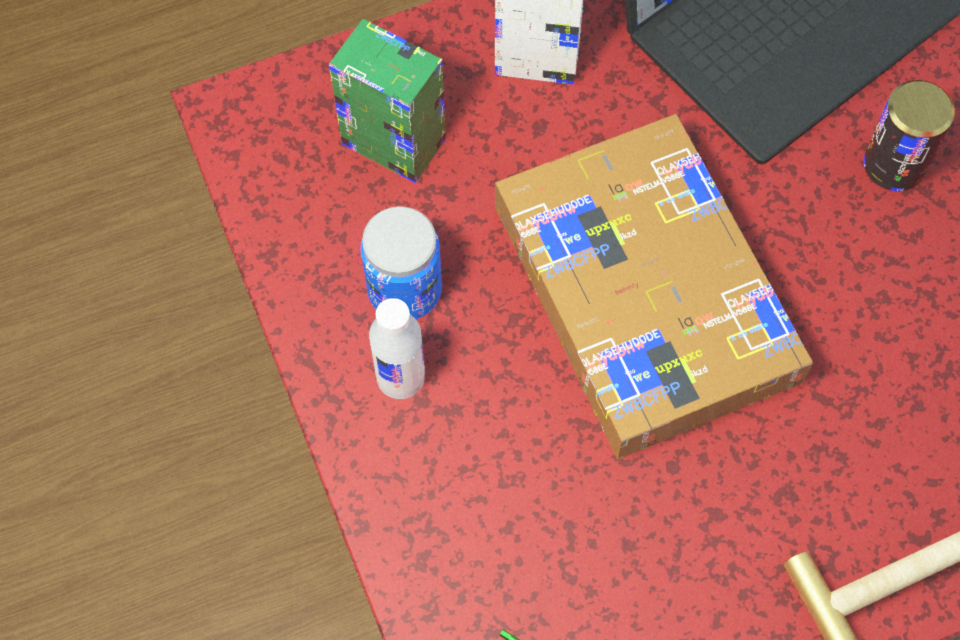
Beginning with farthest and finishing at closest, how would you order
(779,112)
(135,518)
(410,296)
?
(135,518) > (779,112) > (410,296)

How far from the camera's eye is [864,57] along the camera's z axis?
175.8 centimetres

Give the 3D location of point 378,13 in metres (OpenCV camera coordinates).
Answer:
(-0.182, -0.549, 2.894)

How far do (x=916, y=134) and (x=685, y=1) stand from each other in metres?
0.326

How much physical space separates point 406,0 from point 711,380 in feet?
5.010

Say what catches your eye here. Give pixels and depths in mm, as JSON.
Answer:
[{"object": "can", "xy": [908, 135], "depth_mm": 1601}]

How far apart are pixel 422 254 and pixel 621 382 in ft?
0.748

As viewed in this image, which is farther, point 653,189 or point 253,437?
point 253,437

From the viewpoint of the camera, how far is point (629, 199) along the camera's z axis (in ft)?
5.379

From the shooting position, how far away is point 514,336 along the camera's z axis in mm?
1641

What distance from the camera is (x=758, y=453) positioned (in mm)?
1591

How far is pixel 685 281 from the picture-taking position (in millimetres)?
1603

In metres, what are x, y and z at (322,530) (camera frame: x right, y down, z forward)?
(-0.245, 0.327, 2.514)

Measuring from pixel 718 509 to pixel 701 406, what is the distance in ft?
0.342

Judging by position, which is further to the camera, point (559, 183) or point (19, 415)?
point (19, 415)

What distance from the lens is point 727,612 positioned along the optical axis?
5.013 feet

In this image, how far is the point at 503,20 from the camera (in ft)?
5.466

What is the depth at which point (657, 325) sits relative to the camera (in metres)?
1.584
